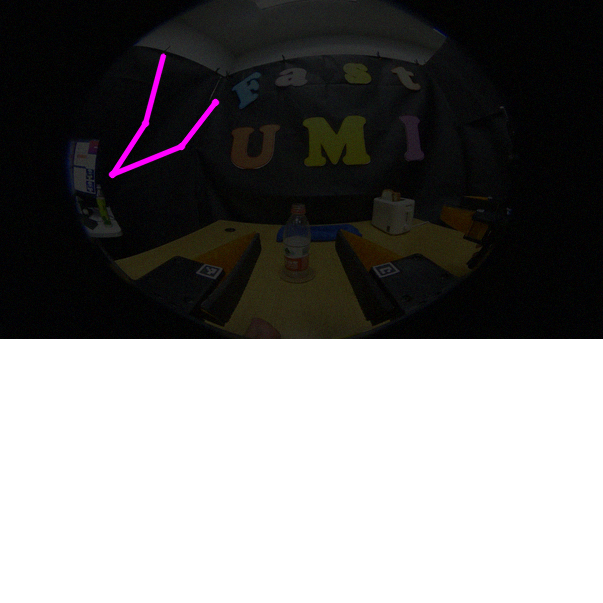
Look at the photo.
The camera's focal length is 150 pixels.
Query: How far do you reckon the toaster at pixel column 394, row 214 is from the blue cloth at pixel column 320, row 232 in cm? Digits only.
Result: 30.0
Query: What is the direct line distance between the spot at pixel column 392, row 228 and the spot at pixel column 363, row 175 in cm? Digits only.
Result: 33.0
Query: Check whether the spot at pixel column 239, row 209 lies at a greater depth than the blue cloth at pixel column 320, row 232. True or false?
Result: true
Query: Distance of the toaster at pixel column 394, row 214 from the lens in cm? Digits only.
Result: 47.6
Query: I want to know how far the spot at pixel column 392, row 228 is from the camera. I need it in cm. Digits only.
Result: 47.3
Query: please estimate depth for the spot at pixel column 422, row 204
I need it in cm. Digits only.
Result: 64.2
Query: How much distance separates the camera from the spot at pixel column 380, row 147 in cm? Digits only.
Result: 70.3
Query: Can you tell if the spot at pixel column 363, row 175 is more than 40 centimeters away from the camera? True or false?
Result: true
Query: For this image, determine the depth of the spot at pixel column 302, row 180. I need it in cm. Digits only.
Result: 73.5
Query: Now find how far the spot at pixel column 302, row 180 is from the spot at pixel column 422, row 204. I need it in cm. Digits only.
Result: 71.8
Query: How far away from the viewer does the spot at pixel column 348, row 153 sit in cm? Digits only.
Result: 72.7
